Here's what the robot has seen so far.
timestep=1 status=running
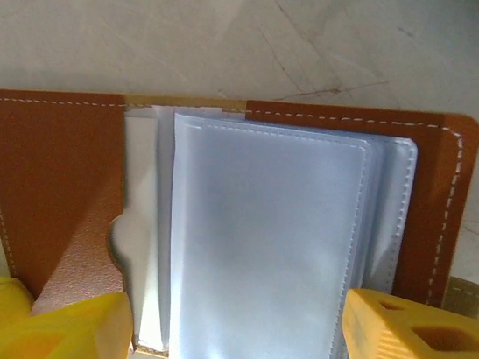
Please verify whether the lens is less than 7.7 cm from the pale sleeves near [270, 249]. No.
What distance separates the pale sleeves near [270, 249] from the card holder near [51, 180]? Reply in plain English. Estimated: 8.4 cm.
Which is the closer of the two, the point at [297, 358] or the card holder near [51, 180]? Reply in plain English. The point at [297, 358], it seems.
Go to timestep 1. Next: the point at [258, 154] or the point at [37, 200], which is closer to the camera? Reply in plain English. Closer: the point at [258, 154]
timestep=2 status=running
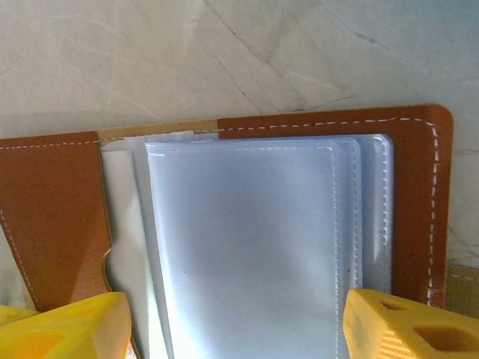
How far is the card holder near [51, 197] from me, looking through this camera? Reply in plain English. Around 12.3 cm.
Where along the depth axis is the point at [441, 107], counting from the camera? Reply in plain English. 8.2 cm or so.
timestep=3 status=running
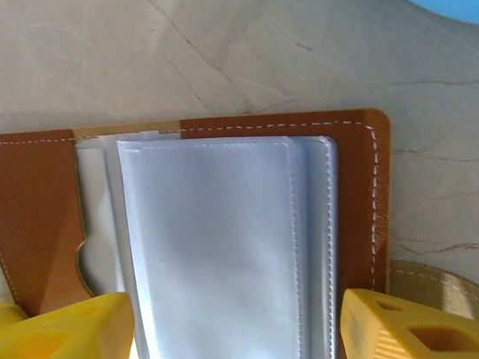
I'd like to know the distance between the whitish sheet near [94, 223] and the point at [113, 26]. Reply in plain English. Close to 6.7 cm.
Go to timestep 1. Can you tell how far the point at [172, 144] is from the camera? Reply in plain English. It's 10.8 cm away.
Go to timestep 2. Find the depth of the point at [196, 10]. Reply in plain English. About 9.7 cm.
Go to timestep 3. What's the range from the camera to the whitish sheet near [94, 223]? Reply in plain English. The camera is 12.2 cm from the whitish sheet near [94, 223].
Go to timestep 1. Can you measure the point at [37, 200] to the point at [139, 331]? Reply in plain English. Straight line: 6.4 cm.
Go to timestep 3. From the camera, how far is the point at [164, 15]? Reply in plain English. Maybe 10.3 cm.
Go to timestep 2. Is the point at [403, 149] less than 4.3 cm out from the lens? No.
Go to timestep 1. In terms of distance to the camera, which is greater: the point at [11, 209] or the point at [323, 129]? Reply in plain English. The point at [11, 209] is more distant.
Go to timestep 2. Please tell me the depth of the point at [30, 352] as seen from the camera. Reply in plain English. Roughly 7.1 cm.
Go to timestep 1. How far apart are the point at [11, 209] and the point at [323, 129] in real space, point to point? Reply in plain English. Looks like 12.1 cm.
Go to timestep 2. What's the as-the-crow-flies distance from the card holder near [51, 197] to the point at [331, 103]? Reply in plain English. It's about 10.1 cm.
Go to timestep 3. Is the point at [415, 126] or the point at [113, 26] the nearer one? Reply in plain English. The nearer one is the point at [415, 126].
